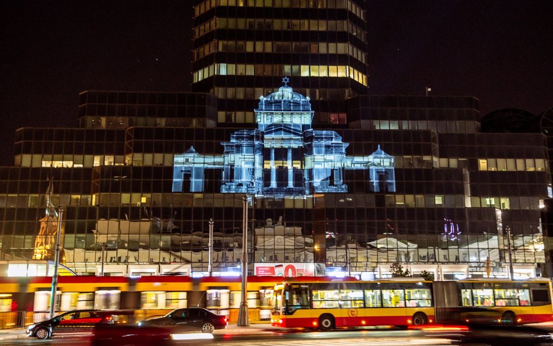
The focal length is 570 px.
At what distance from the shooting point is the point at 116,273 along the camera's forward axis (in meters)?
79.5

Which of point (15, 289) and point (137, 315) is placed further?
point (15, 289)

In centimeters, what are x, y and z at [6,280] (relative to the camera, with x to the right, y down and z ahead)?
(-2037, 813, 4291)

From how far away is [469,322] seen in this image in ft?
54.7

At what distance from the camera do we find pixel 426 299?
38125 mm

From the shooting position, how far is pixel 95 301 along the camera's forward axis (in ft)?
142

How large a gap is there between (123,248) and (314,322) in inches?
1949

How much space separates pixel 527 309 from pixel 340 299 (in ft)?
44.2

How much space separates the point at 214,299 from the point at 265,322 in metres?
4.50

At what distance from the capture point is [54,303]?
40.7 meters

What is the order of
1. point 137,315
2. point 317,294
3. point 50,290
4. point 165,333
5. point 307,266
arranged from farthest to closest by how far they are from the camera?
point 307,266 > point 50,290 > point 317,294 > point 137,315 > point 165,333

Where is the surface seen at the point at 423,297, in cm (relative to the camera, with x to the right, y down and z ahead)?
(982, 832, 3812)

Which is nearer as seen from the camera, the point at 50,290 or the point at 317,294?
the point at 317,294

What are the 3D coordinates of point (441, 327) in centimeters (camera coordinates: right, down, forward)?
(845, 792, 2919)

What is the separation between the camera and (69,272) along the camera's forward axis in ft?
251

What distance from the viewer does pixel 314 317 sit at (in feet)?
120

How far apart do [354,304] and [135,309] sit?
16.5m

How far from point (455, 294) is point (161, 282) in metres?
21.7

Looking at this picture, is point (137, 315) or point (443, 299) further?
point (443, 299)

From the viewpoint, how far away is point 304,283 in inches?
1458

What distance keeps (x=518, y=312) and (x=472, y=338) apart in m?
27.2

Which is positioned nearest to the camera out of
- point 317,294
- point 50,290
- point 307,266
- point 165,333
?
point 165,333

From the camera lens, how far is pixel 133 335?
54.3 feet
